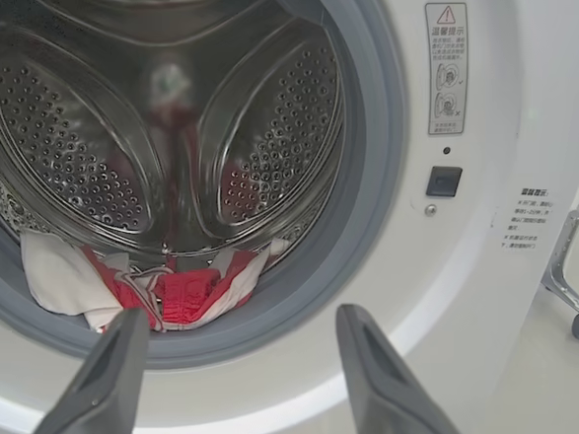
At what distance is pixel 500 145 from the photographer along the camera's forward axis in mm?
334

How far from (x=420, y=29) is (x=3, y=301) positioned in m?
0.333

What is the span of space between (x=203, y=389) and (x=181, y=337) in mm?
49

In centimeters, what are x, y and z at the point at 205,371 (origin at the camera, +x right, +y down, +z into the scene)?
(-6.8, 12.7, 38.3)

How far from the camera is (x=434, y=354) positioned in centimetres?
39.8

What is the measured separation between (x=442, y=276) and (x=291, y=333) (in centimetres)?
12.2

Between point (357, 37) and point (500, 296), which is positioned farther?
point (500, 296)

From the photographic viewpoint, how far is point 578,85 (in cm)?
32.6

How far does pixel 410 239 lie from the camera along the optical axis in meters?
0.361

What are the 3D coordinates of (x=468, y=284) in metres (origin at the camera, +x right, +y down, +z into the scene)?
(0.132, 0.051, 0.372)

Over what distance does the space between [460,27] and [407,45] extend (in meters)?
0.031

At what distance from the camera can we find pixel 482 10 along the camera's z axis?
30.6cm

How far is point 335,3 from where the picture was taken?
0.966 feet

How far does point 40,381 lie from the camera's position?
0.352 meters

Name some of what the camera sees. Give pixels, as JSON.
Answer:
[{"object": "steel drum", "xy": [153, 88]}]

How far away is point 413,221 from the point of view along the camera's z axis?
0.357m
